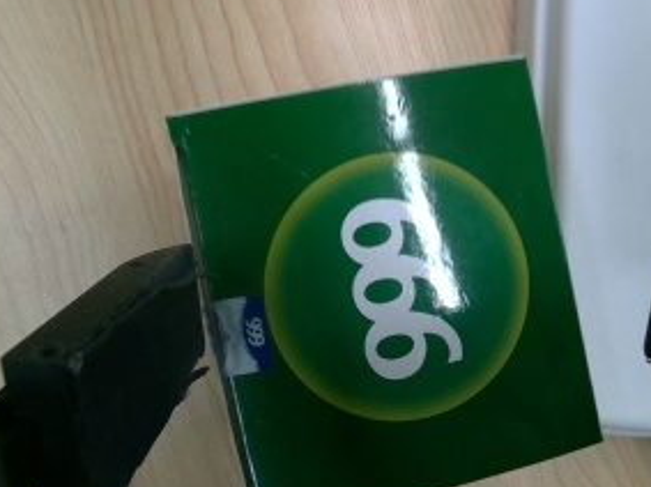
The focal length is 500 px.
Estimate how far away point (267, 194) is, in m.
0.098
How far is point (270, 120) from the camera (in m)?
0.098
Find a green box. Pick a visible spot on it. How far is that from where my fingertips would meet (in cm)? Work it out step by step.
Where the fingertips would meet: pixel (422, 267), depth ≈ 11.2 cm
Green box: pixel (392, 313), depth ≈ 10.0 cm
Forward = object depth − fingertip depth = 10.0 − 11.2 = -1.2 cm
Right of the fingertips ≈ -0.7 cm
Down from the fingertips ≈ 0.8 cm
Total distance = √(forward² + right² + down²) = √((-1.2)² + (-0.7)² + 0.8²) = 1.6 cm
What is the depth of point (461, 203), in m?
0.102
